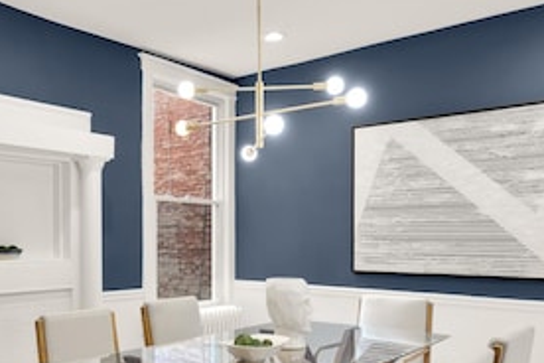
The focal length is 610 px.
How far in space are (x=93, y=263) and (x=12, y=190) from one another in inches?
27.8

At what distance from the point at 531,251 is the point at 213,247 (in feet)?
8.65

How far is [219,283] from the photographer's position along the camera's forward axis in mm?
5590

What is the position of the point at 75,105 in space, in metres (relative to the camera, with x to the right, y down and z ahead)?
(-1.39, -0.53, 4.26)

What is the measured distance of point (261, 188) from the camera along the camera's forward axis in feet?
18.1

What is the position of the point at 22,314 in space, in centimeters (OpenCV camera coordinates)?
(-159, 85, 368)

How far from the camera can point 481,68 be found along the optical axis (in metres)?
4.54

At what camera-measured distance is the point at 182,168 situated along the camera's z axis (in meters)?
5.35

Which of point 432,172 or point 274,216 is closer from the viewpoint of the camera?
point 432,172

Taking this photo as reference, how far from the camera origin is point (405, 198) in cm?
472

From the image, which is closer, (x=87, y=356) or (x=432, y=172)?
(x=87, y=356)

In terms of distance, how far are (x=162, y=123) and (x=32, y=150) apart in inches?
63.6

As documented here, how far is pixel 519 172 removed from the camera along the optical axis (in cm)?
428

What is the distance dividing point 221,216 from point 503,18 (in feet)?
8.87

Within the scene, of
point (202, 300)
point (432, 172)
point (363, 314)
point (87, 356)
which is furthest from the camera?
point (202, 300)

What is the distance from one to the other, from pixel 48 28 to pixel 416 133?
2.71m

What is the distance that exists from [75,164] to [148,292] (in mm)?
1232

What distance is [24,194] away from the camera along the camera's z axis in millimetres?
3891

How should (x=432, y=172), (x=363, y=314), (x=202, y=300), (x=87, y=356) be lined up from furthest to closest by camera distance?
(x=202, y=300)
(x=432, y=172)
(x=363, y=314)
(x=87, y=356)

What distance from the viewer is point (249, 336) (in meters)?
2.68

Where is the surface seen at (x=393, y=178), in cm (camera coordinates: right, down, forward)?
(89, 0, 479)

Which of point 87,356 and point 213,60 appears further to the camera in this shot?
point 213,60

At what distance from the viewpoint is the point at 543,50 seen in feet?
14.2
